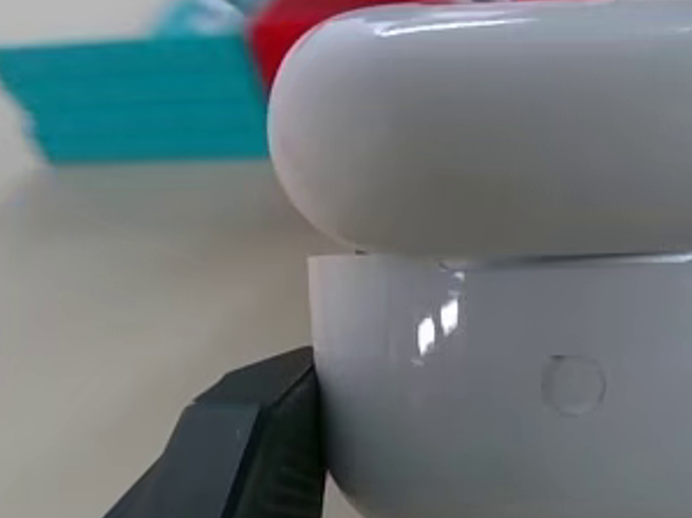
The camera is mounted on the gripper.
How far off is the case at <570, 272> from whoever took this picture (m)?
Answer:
0.080m
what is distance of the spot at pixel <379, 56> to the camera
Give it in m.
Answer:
0.080m
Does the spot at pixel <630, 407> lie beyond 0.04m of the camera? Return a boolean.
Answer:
True
